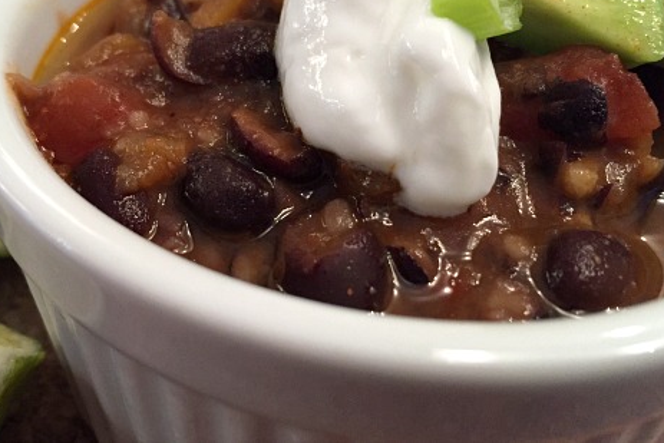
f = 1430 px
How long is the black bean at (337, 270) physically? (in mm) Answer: 11 mm
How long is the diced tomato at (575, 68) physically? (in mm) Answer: 18 mm
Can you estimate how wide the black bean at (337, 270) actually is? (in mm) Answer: 8 mm
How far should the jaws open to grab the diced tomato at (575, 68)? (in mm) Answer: 12 mm
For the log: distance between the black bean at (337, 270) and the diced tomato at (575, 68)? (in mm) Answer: 40 mm
